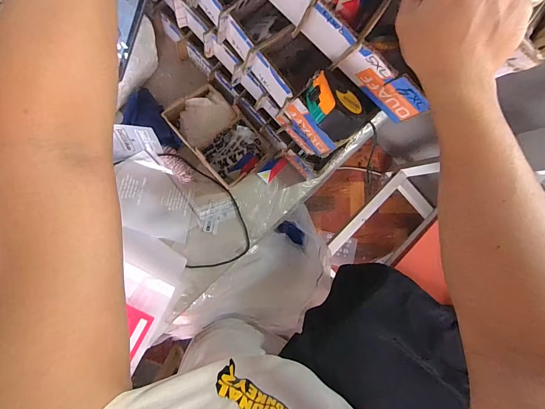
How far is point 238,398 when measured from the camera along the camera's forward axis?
0.273m

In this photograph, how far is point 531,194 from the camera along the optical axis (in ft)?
0.768

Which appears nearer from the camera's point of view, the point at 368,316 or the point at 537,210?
the point at 537,210

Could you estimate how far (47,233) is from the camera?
194mm

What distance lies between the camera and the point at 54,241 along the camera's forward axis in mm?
195

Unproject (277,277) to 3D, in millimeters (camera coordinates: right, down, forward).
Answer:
(15, 221, 954)

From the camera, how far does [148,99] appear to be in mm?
581

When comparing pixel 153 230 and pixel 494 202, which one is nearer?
pixel 494 202

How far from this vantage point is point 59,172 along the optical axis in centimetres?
21.2

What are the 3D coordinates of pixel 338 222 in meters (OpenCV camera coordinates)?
(0.317, 0.084, 1.510)

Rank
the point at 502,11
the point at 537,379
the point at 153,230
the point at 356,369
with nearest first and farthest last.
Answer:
the point at 537,379, the point at 502,11, the point at 356,369, the point at 153,230

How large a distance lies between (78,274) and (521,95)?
98.4 centimetres

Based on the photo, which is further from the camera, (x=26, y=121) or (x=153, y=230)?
(x=153, y=230)

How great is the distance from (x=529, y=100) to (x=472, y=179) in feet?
2.415

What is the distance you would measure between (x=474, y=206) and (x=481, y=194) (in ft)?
0.034

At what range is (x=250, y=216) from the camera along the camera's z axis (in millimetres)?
636

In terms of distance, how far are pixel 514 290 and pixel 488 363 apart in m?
0.056

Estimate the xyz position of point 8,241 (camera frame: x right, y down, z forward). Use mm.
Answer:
(-160, 22, 190)

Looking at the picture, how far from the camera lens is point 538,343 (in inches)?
8.13

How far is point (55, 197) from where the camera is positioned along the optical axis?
20.4cm

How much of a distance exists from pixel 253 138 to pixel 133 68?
234 mm

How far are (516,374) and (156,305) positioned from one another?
0.525 meters

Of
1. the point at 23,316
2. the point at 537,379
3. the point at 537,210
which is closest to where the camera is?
the point at 23,316
